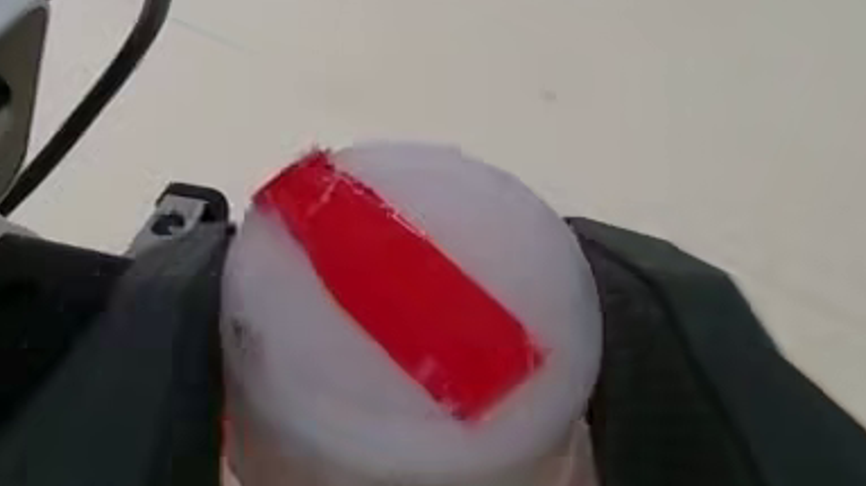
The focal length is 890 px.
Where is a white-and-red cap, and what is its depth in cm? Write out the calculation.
Location: (403, 349)
Edge pixels: (227, 362), (598, 362)
Size in pixels = 598 − 227 = 371 px
True size ≈ 3.4 cm
Distance = focal length × true size ÷ size in pixels = 890 × 3.4 ÷ 371 = 8.2 cm
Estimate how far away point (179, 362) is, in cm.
7.1
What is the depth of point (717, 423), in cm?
6.4
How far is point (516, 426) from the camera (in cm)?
7.7
